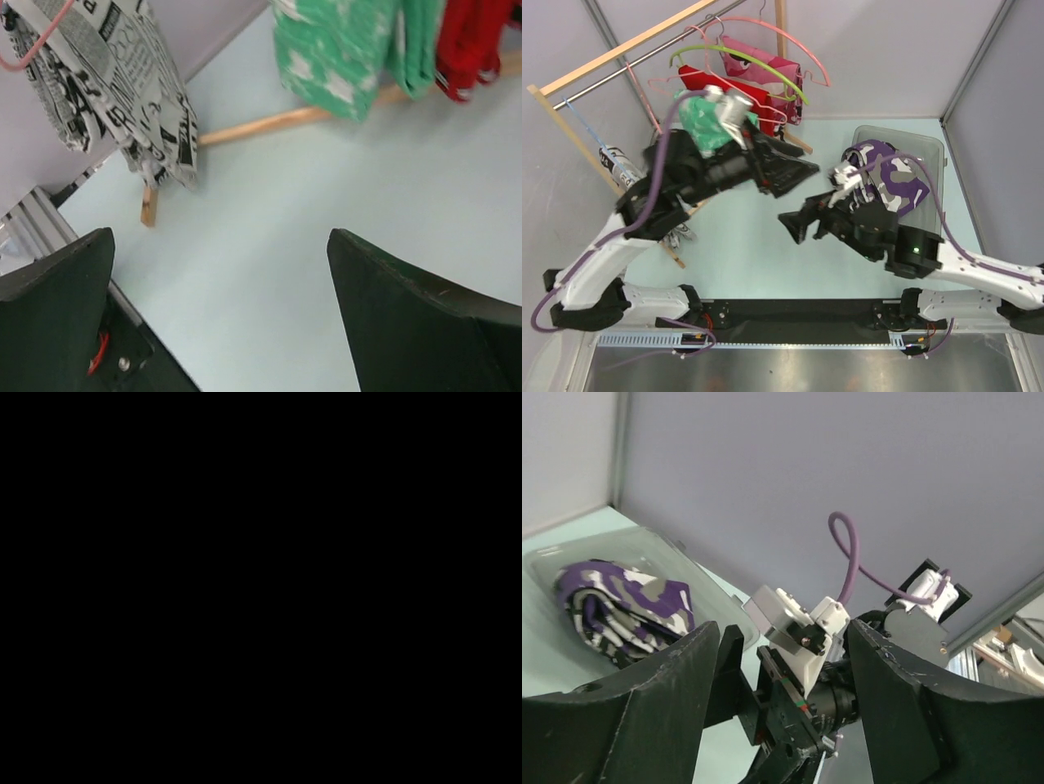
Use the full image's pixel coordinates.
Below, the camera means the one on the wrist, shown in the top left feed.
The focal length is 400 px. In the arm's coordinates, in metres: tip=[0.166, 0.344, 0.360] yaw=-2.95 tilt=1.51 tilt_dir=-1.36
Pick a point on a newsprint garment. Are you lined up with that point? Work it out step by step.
Newsprint garment: pixel (99, 61)
Going straight down, the gripper lands at: (336, 375)
Offset right in the image ≈ -0.165 m
Offset up in the image ≈ 0.268 m
Image right, in the arm's axes = (cos(yaw), sin(yaw)) = (cos(-2.95), sin(-2.95)) = (-0.982, -0.190)
Image up, in the arm's axes = (-sin(yaw), cos(yaw)) = (0.190, -0.982)
Move = offset right × image right + offset up × image up = -0.165 × (-0.982, -0.190) + 0.268 × (0.190, -0.982) = (0.213, -0.232) m
Target = tip + move = (0.166, 0.344) + (0.213, -0.232) = (0.379, 0.112) m
Length of the move = √(0.213² + (-0.232)²) = 0.315 m
Lined up (within 0.02 m)? 0.315 ≥ 0.02, so no
